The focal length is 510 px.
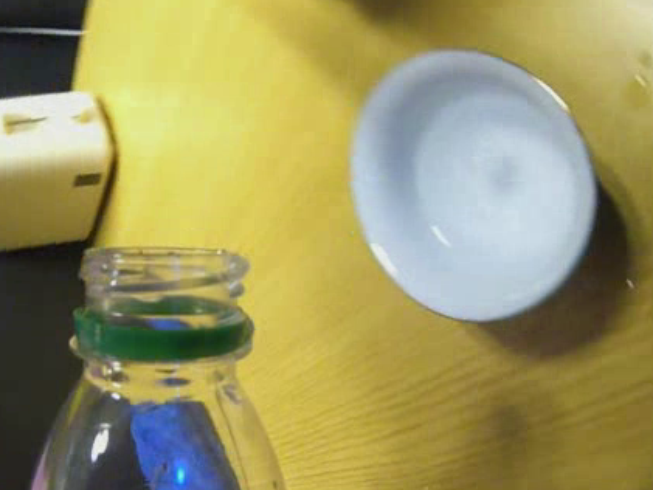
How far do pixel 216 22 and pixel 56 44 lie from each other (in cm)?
66.1

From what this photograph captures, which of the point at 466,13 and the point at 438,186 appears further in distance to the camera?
the point at 466,13

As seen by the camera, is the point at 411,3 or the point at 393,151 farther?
the point at 411,3

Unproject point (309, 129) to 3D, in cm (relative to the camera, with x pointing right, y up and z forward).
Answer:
(-0.6, 6.6, 24.8)

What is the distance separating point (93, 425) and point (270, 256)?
222mm

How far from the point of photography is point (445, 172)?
5.11 inches

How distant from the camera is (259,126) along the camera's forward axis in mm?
287

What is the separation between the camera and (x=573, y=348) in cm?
13.8

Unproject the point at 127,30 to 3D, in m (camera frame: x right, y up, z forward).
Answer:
(-0.184, 0.268, 0.460)

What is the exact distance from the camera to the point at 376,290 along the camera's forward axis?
0.725 feet

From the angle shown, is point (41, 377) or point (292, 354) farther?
point (41, 377)

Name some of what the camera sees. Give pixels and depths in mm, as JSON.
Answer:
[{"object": "wooden table", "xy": [559, 458], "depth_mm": 139}]

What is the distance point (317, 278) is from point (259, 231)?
64 millimetres

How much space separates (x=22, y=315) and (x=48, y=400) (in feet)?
0.416

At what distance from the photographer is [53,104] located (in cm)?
48.4

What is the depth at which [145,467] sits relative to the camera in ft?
0.247

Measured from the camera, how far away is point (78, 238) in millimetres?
604

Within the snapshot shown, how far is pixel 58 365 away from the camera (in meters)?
0.489
